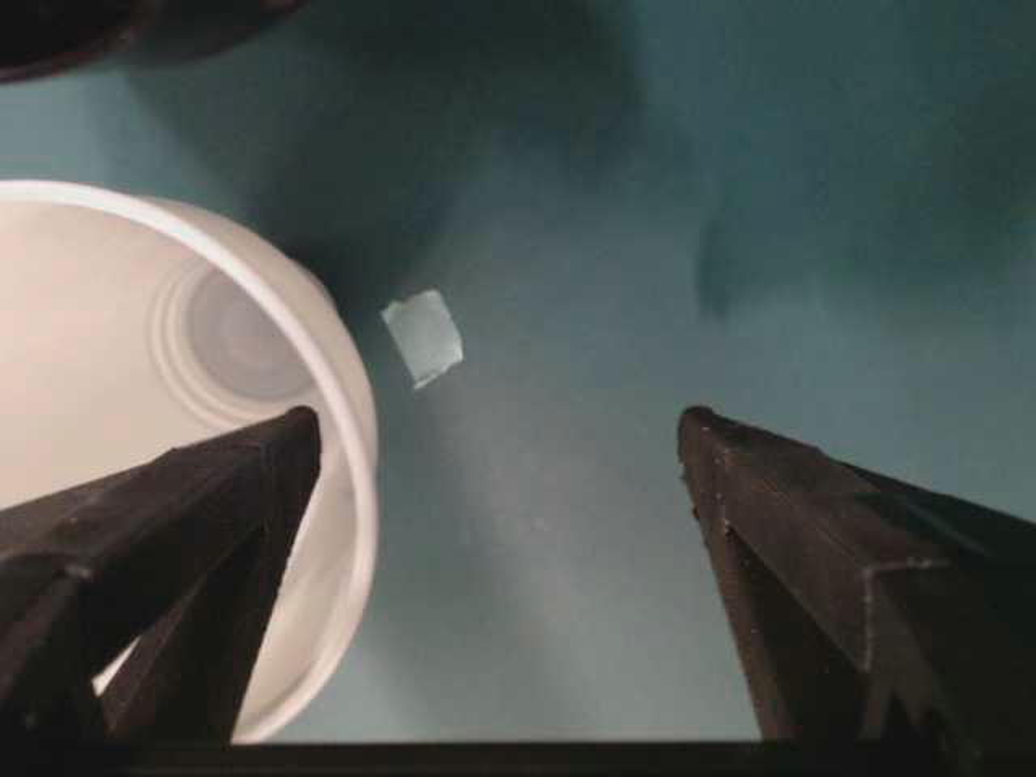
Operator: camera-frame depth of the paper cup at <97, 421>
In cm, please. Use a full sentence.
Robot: The depth of the paper cup at <97, 421> is 17.7 cm.
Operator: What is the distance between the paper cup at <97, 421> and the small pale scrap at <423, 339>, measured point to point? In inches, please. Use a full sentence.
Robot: The estimated distance from the small pale scrap at <423, 339> to the paper cup at <97, 421> is 2.4 in.
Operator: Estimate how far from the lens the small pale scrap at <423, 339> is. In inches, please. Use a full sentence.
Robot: The small pale scrap at <423, 339> is at a depth of 7.6 in.
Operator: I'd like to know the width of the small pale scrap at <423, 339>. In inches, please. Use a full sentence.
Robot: Width-wise, the small pale scrap at <423, 339> comes in at 0.5 in.
